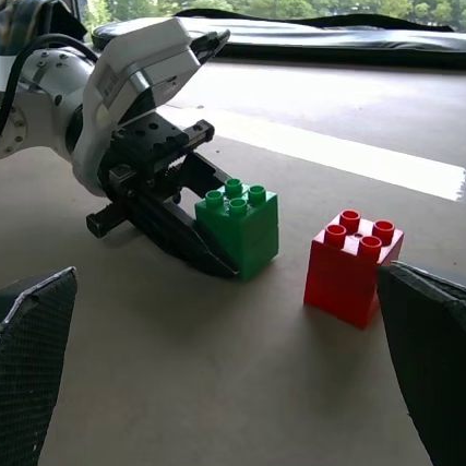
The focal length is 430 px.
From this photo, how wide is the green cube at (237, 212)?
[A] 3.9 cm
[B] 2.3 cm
A
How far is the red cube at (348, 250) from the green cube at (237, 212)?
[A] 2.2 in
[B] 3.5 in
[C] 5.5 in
A
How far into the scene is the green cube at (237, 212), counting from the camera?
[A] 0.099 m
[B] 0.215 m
B
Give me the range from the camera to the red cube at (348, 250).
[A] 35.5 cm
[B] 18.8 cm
B
